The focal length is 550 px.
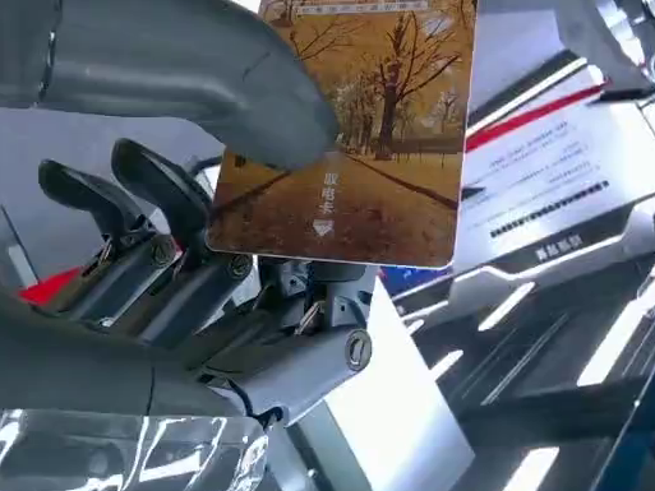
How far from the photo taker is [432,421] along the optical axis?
383.8cm

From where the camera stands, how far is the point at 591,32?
3.19 metres

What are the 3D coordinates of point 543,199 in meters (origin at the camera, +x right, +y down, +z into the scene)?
(2.707, -0.581, 6.918)

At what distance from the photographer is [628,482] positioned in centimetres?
283.1

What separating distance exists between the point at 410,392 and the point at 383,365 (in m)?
0.28

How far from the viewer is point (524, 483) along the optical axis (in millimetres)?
3204

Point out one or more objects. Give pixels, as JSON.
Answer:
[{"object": "card", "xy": [358, 97]}]

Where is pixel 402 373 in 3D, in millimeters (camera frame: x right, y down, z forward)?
(515, 871, 3810)

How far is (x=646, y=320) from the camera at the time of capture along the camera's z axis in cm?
445.0

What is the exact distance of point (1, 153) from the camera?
2.10 meters

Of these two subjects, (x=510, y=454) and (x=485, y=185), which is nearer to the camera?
(x=510, y=454)

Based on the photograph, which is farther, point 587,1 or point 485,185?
point 485,185

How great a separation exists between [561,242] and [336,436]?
4527 millimetres

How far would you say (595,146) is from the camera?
22.626ft

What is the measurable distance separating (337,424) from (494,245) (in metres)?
4.27

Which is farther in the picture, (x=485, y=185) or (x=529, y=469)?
(x=485, y=185)

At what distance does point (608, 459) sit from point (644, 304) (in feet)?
7.22

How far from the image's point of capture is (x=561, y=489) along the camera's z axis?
10.076 feet
